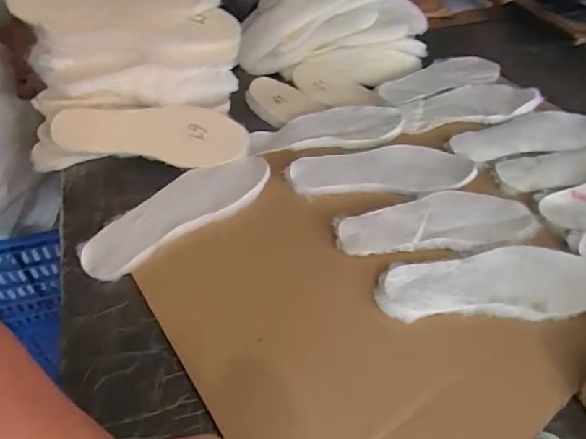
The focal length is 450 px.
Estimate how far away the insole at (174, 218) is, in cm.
63.8
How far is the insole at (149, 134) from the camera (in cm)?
70.1
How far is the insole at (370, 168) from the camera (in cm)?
70.1
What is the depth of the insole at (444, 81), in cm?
89.3
